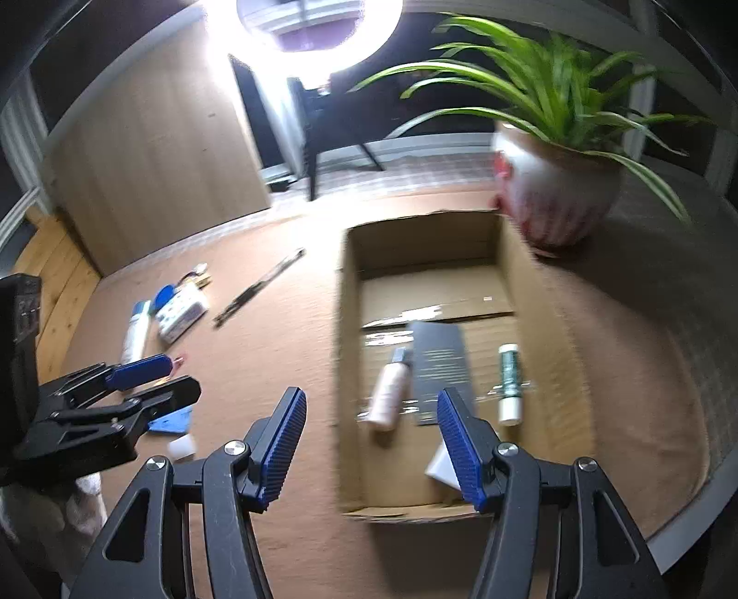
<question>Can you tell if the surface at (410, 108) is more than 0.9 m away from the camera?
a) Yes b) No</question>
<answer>b</answer>
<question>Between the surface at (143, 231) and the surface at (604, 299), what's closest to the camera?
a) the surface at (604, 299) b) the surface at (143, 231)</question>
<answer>a</answer>
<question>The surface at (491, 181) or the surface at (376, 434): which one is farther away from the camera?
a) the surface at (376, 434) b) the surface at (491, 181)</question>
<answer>b</answer>
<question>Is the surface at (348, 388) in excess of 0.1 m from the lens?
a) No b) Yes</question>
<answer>b</answer>
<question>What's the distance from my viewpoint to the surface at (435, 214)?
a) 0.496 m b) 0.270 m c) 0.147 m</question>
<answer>b</answer>
